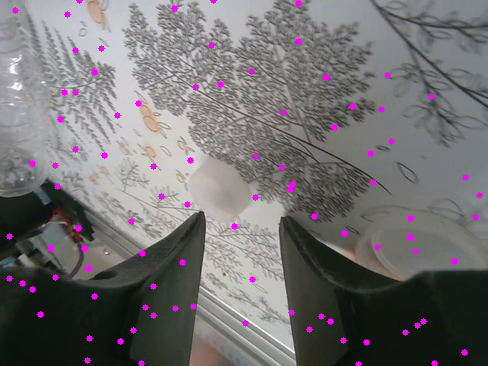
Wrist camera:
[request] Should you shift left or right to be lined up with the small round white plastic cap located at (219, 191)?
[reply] left
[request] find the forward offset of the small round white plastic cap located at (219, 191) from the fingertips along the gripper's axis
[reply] 23 mm
